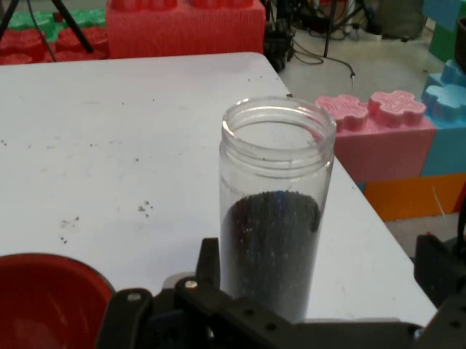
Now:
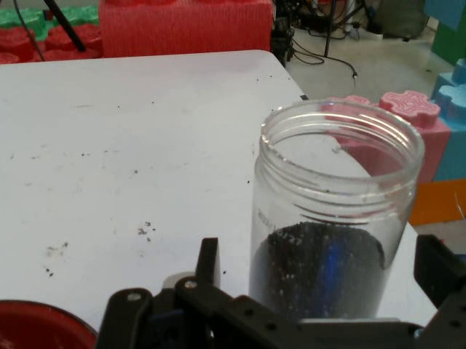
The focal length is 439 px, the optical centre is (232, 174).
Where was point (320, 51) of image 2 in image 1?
[320, 52]
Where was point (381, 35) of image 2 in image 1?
[380, 36]
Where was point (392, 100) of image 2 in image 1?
[380, 99]
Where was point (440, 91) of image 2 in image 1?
[427, 90]
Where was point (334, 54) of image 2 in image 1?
[333, 55]
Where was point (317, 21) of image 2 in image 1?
[317, 22]
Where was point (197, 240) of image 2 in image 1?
[188, 216]
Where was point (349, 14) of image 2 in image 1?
[349, 15]
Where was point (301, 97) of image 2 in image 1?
[287, 95]
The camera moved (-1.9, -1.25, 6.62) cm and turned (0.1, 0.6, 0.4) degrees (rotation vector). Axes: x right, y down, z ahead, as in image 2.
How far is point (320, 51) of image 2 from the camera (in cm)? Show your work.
Same point in image 1: (320, 52)
Lens distortion: small
Corrected for the turn = (320, 52) rotated by (-0.1, -0.6, -0.4) degrees = (314, 52)
Disparity in x = 314 - 320 = -6 px, too small to triangulate
Depth: about 227.4 cm
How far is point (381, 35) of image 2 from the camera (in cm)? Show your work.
Same point in image 1: (380, 36)
Lens distortion: small
Corrected for the turn = (380, 36) rotated by (-0.1, -0.6, -0.4) degrees = (374, 36)
Disparity in x = 374 - 381 = -7 px, too small to triangulate
Depth: about 243.0 cm
